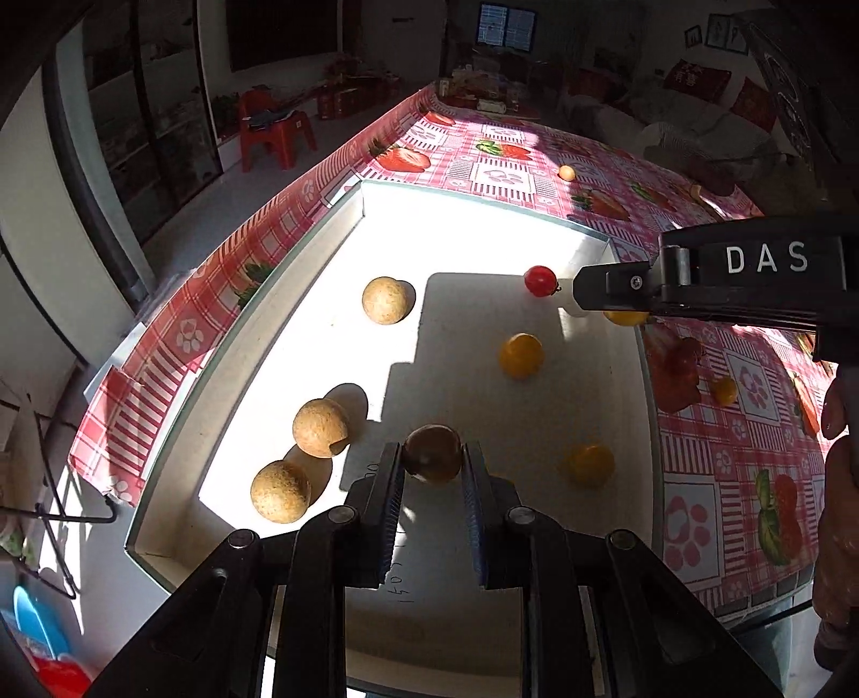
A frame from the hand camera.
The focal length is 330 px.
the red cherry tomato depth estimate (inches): 8
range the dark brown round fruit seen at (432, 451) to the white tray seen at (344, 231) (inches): 8
